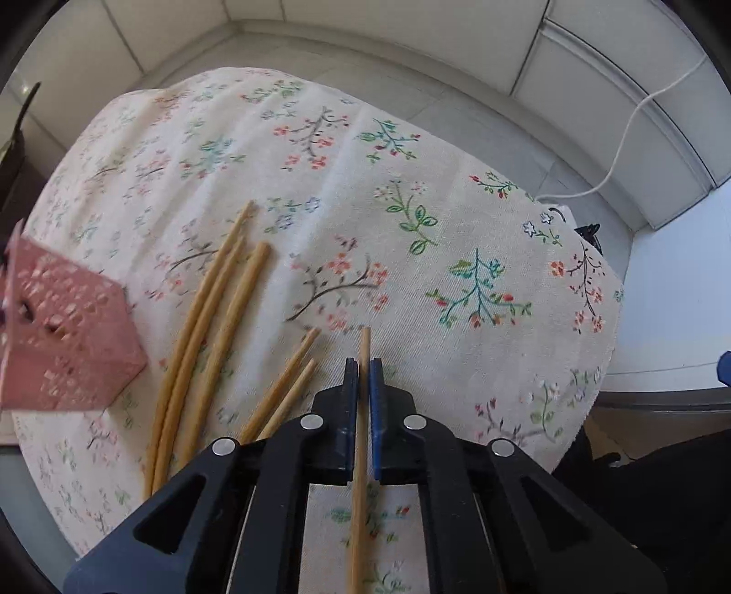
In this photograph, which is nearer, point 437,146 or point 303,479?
point 303,479

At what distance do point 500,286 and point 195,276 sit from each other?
0.170 m

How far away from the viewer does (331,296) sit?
0.459 ft

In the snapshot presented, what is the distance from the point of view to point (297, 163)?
15.8 centimetres

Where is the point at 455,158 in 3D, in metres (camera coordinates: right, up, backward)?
(0.058, 0.090, -0.158)

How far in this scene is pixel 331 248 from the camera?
144 millimetres

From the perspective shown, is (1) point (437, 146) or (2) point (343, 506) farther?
(1) point (437, 146)

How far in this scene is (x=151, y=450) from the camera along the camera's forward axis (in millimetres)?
115

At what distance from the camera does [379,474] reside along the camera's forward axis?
0.218 feet

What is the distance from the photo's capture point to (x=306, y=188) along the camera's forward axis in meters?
0.153

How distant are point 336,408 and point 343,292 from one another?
2.57 inches

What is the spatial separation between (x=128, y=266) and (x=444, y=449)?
21.6 cm

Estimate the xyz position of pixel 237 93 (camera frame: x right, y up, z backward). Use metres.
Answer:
(-0.114, 0.182, -0.182)

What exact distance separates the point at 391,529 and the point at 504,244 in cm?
16.7

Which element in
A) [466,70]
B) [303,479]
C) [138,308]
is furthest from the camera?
[466,70]

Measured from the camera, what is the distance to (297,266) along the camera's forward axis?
14.2 cm

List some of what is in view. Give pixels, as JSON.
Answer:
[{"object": "pink perforated holder", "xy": [60, 338]}]

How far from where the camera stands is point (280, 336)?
135 mm
